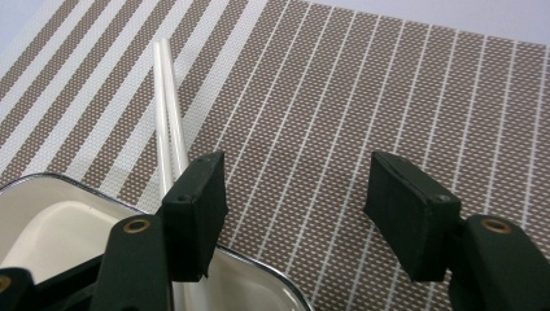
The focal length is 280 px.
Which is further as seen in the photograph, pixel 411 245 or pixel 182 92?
pixel 182 92

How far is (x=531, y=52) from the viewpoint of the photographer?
12.9 centimetres

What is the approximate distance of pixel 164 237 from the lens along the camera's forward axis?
6.2cm

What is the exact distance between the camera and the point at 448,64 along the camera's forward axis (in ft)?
0.43

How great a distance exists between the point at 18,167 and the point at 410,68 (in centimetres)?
20.4

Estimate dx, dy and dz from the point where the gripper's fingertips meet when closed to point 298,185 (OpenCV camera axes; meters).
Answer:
(0.002, 0.005, 0.009)

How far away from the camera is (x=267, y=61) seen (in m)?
0.15

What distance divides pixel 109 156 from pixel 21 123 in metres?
0.06

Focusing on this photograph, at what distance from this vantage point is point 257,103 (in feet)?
0.46

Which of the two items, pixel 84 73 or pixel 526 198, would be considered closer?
pixel 526 198

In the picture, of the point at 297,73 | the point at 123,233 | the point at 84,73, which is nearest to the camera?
the point at 123,233

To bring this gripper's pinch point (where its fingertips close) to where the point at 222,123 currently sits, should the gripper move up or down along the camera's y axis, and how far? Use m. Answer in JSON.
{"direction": "up", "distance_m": 0.024}

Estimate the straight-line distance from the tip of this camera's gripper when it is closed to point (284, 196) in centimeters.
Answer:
1.3

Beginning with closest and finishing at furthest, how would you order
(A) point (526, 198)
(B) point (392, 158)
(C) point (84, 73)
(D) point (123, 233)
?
(D) point (123, 233)
(B) point (392, 158)
(A) point (526, 198)
(C) point (84, 73)

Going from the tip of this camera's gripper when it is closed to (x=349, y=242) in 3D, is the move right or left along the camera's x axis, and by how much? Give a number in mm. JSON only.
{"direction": "right", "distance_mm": 21}

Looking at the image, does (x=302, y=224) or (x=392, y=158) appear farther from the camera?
(x=302, y=224)

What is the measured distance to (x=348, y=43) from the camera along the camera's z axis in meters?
0.14

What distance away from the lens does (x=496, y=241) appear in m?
0.06

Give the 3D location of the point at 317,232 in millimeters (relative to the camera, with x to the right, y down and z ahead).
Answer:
(18, 31, 114)

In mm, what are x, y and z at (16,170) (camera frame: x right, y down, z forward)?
(-133, 7, 145)

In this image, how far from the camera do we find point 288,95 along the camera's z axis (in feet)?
0.45

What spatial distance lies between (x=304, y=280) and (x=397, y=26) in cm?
13.1

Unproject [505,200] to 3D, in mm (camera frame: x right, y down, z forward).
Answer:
(90, 17, 109)

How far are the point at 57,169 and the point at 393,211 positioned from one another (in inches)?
6.16

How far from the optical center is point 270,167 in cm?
12.6
